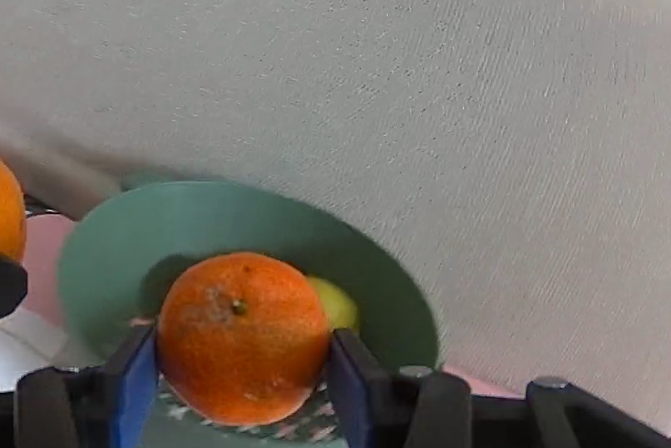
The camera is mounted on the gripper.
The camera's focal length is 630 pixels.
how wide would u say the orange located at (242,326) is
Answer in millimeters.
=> 38 millimeters
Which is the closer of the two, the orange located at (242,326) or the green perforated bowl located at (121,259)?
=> The orange
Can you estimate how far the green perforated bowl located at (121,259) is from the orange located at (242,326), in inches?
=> 9.6 inches
